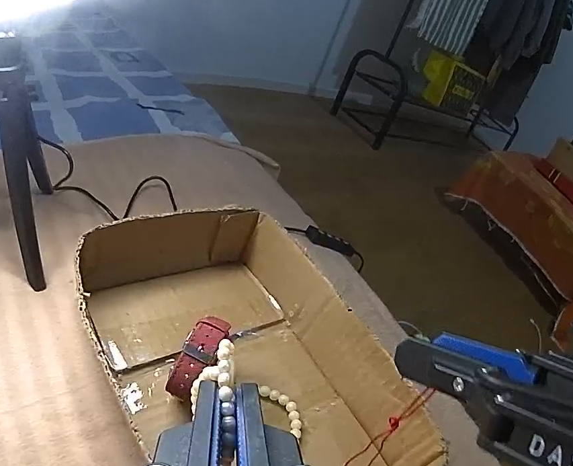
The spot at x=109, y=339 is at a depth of 27.3cm.
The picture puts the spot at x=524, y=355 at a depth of 17.1cm.
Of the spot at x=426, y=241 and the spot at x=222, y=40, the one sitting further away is the spot at x=222, y=40.
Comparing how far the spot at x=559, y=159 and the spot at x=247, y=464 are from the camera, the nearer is the spot at x=247, y=464.
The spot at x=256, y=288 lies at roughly 37.1cm from the camera.
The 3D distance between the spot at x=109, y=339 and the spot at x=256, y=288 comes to 14.3cm.
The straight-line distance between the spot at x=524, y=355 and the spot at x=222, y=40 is 180.9cm.
